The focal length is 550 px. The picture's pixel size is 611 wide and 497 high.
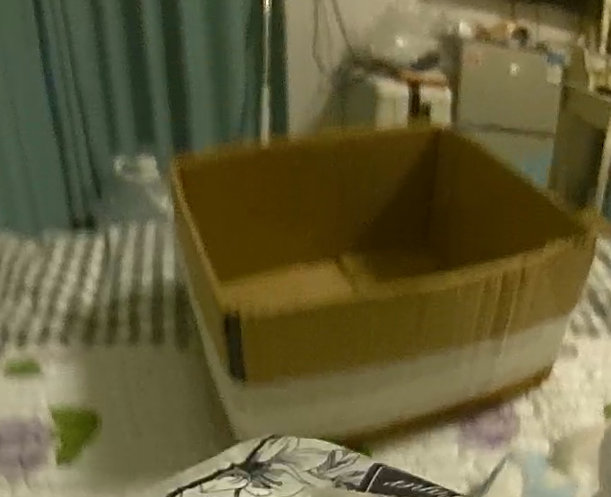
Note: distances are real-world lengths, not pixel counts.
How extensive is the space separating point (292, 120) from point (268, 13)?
1.435 feet

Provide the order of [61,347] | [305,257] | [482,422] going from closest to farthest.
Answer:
[482,422], [61,347], [305,257]

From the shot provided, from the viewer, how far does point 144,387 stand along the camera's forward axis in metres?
0.323

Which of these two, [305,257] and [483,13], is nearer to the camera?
[305,257]

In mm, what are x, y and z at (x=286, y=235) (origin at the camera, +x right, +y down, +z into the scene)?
(-14, -10, 424)

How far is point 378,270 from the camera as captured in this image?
1.441 feet

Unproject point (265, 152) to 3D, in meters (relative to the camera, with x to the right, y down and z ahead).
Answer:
(-0.026, -0.069, 0.388)

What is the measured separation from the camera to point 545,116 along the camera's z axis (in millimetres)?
1782

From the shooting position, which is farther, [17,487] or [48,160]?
[48,160]

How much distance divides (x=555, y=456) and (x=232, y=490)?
0.243 m

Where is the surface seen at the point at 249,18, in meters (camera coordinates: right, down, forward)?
(-0.181, -0.900, 2.011)

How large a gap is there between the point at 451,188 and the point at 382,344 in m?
0.216

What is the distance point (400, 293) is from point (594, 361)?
22.8 cm

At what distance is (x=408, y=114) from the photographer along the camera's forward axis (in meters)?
1.721

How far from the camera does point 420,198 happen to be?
1.478ft

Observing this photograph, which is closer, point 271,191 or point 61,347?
point 61,347

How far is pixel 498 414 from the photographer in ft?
1.055

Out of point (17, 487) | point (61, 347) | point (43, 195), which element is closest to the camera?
point (17, 487)

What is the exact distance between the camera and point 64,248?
18.74 inches

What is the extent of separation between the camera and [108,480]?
0.854 ft

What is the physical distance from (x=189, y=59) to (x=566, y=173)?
5.054ft

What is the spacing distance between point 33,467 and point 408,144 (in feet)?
1.133

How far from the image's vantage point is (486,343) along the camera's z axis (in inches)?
10.97
